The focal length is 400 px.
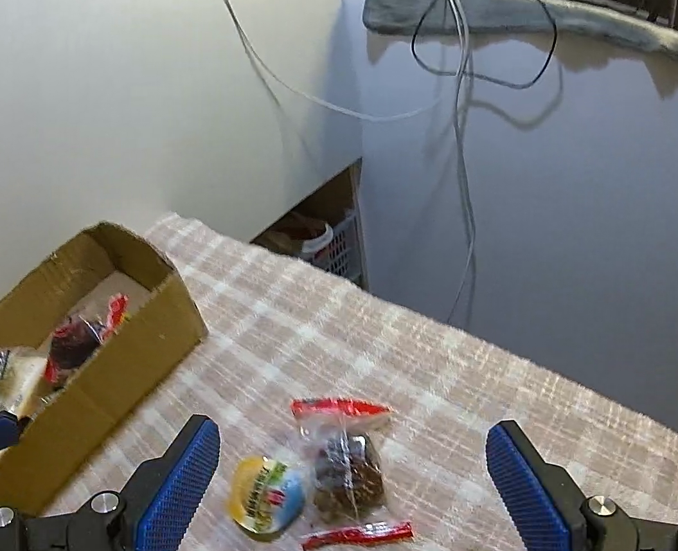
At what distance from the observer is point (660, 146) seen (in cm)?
37.0

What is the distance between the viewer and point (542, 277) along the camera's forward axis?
625mm

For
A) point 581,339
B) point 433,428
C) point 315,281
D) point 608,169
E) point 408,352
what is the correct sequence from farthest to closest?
point 581,339, point 608,169, point 315,281, point 408,352, point 433,428

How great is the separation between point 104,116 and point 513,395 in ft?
1.47

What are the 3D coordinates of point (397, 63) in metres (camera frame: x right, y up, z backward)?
(0.090, 0.340, -0.565)

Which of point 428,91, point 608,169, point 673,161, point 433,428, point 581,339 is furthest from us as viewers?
point 581,339

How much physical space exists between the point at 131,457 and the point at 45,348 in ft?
0.57

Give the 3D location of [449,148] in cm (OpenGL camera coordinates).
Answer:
(17.7, 20.9, -60.7)

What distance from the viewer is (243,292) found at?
1.031ft

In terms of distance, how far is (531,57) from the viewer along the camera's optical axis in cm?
42.9

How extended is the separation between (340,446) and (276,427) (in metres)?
0.06

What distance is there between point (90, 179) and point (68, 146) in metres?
0.05

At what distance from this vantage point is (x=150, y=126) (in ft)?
1.29

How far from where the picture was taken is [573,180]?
0.49m

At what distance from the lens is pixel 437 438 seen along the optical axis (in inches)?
8.04

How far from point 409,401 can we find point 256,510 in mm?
109

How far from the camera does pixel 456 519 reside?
168mm

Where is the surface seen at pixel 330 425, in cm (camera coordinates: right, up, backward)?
(-0.5, -7.9, -19.8)

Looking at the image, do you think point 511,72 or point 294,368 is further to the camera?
point 511,72

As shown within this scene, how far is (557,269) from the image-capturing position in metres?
0.59

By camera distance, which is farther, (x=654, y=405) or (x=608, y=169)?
(x=654, y=405)

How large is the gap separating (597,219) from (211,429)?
0.59 m
